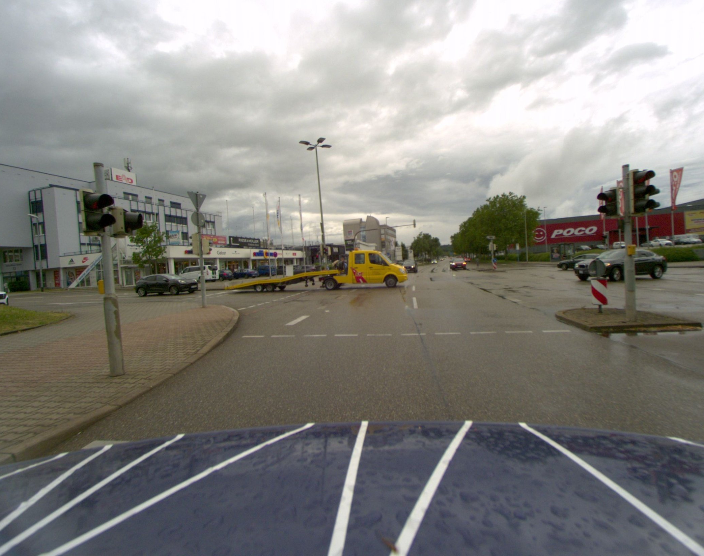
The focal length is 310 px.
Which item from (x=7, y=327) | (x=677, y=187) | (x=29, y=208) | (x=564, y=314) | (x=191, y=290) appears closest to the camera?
(x=564, y=314)

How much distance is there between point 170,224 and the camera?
59859 mm

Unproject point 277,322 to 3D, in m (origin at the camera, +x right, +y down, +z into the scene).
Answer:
(-2.25, 1.34, 9.61)

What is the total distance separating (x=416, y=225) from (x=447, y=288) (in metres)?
19.1

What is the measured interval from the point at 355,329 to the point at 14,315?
1187cm

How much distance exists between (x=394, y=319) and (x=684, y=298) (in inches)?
359

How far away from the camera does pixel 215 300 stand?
56.4ft

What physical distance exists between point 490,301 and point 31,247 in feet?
198

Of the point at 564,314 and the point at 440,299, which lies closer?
the point at 564,314

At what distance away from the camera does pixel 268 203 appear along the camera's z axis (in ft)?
114

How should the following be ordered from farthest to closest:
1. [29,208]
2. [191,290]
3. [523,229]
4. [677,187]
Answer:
1. [523,229]
2. [29,208]
3. [677,187]
4. [191,290]

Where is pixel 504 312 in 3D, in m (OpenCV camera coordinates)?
(4.50, 0.98, 8.80)

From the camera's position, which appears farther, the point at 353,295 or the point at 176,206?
the point at 176,206

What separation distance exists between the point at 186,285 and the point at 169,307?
781 cm

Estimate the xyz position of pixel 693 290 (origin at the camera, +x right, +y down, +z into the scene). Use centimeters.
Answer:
(1227, 45, 1042)

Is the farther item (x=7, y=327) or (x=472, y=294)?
(x=472, y=294)

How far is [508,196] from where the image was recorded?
194ft

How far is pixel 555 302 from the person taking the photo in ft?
32.0

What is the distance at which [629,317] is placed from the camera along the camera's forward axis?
625 centimetres

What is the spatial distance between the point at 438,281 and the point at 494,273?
7956mm

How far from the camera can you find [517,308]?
30.6 feet

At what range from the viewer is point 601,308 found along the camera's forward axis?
685 cm

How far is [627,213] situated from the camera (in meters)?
5.84
